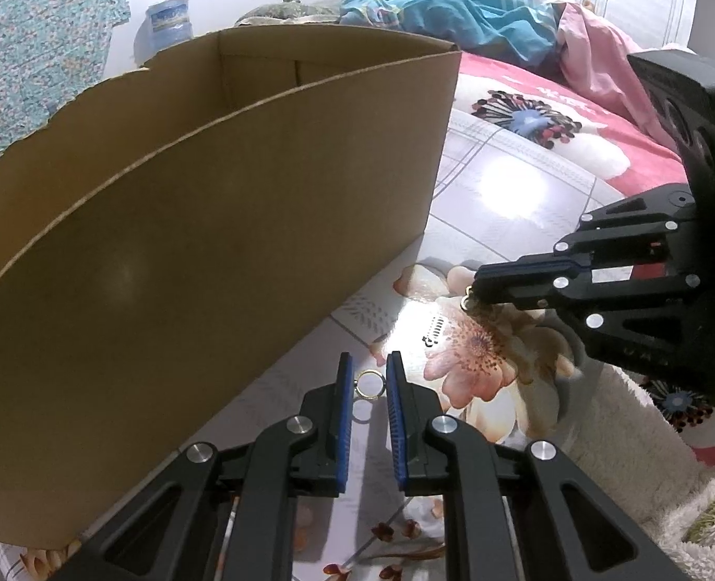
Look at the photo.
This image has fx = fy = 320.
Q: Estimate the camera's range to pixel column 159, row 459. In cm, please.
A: 10.6 cm.
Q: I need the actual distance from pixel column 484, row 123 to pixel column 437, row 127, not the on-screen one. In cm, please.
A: 17.8 cm.
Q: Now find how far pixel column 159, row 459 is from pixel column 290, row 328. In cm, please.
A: 8.6 cm.
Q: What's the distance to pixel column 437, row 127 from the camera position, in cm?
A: 12.2 cm.
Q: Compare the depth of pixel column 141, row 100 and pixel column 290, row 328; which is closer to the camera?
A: Pixel column 290, row 328.
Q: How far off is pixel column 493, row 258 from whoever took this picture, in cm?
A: 17.7 cm.
